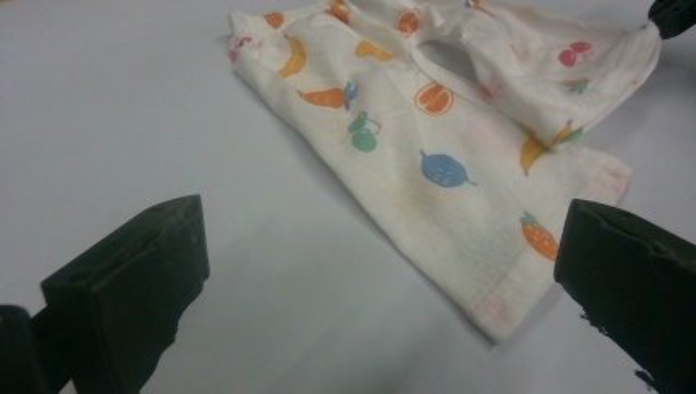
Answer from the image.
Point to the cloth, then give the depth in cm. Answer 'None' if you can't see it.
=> x=501, y=316, 15 cm
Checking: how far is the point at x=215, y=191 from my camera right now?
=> 18 cm.
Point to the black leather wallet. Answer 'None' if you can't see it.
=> None
